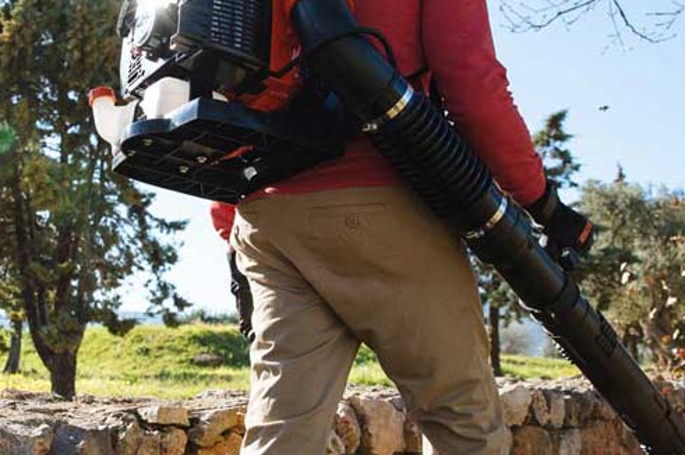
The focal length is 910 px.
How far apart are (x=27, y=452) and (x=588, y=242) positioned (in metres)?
1.80

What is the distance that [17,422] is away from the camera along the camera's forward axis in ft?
8.64

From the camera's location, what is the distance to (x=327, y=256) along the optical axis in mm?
2447

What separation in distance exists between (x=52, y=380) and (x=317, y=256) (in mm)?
13687

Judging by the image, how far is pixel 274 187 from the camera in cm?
250

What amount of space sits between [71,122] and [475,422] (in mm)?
14009

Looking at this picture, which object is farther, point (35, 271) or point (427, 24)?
point (35, 271)

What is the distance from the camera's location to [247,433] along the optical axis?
2.47 meters

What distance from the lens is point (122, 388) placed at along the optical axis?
11.6m

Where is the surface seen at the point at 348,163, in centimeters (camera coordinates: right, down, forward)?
(1, -17, 247)

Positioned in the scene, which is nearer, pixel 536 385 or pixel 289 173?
pixel 289 173

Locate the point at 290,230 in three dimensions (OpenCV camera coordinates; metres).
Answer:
(-0.14, 0.01, 2.48)

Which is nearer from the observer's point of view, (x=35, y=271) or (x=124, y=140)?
(x=124, y=140)

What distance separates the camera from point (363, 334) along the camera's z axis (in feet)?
8.17

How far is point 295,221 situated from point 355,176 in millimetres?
202

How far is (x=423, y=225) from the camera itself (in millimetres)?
2485

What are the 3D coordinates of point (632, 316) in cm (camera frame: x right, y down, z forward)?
(598, 184, 1934)

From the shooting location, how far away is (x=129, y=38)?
2601 mm

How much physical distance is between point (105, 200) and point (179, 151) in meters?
13.2

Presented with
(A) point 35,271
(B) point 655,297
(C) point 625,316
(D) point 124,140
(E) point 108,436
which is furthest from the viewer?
(C) point 625,316

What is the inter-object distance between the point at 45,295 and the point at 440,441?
45.2 feet

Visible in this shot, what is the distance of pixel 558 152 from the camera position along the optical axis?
29.2m

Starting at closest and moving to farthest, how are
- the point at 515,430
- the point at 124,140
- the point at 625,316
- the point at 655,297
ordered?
the point at 124,140
the point at 515,430
the point at 655,297
the point at 625,316
